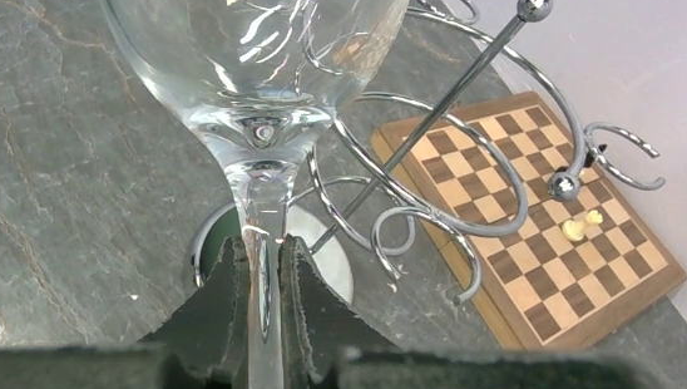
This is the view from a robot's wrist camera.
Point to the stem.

(262,259)

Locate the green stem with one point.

There isn't a green stem in this view.

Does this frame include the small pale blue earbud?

no

